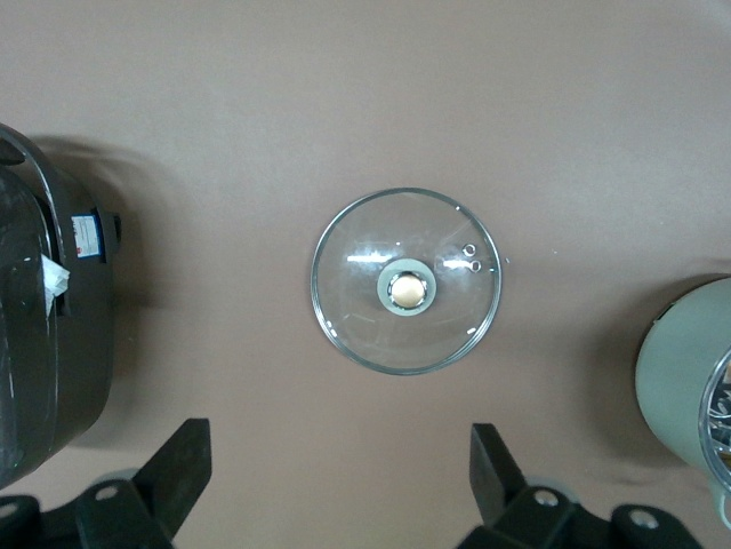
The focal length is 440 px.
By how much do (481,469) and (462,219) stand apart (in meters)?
0.446

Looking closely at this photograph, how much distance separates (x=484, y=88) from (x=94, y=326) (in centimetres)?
53.2

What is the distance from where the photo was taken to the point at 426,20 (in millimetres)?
520

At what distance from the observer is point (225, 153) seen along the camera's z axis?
54.9 cm

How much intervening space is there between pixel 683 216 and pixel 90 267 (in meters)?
0.701

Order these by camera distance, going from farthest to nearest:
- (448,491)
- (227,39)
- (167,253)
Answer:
(448,491) > (167,253) > (227,39)

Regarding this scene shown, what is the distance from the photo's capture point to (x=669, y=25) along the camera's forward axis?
51.4 centimetres

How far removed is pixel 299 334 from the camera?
584mm

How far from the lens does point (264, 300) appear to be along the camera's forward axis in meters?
0.578

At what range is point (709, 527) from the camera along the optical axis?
609 millimetres

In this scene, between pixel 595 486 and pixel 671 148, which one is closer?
pixel 671 148

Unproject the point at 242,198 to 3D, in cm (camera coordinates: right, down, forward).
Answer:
(-15.9, -10.2, 55.7)

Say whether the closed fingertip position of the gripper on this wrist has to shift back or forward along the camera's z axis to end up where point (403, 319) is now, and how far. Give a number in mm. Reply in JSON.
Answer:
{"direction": "forward", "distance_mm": 412}

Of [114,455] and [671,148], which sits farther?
[114,455]

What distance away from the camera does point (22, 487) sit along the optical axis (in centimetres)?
63.3

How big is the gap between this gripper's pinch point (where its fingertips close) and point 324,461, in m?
0.488

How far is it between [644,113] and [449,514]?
579mm

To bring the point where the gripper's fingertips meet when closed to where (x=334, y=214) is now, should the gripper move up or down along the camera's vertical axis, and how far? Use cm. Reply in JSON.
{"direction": "up", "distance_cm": 14.4}

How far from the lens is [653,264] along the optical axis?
0.556 meters

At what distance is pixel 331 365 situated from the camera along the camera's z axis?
1.934ft

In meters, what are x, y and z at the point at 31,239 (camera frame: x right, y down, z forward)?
(-0.320, -0.038, 0.415)

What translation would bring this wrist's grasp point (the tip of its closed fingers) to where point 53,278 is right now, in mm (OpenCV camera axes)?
(-293, -63, 256)

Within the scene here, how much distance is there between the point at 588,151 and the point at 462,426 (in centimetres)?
38.7

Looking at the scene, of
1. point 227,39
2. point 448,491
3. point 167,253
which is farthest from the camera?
point 448,491

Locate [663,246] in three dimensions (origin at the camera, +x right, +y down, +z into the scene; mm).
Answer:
(370, -42, 553)

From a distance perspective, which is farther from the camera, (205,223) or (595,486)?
(595,486)

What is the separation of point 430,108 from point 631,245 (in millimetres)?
305
